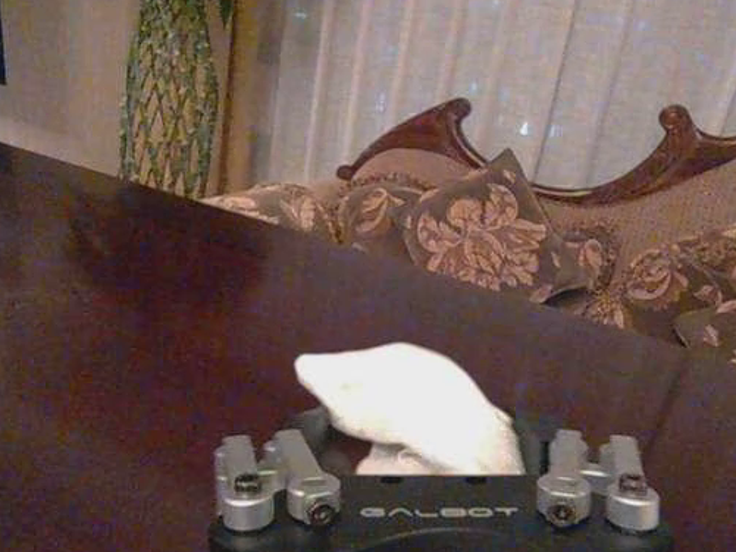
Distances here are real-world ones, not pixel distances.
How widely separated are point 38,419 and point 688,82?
2171 millimetres

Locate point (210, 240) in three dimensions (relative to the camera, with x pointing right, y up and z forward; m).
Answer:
(-0.111, 0.025, 0.415)

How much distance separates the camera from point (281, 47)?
99.87 inches

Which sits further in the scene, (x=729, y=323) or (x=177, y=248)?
(x=729, y=323)

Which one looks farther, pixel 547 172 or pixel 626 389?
pixel 547 172

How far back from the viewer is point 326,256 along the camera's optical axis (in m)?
0.417

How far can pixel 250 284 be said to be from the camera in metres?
0.350

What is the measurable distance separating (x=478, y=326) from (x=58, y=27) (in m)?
2.664

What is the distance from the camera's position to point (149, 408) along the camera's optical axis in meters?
0.220

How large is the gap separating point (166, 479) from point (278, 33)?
2.616 meters

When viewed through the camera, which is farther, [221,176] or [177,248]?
[221,176]

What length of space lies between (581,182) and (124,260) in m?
2.025

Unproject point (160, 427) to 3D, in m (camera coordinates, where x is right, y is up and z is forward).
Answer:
(-0.075, -0.055, 0.210)

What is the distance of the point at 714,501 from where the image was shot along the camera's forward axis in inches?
8.21

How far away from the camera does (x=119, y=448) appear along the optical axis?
196 mm

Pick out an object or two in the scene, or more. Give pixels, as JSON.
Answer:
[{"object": "paper wad", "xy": [406, 407]}]

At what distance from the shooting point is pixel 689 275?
1.212 metres

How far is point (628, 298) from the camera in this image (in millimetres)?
1261
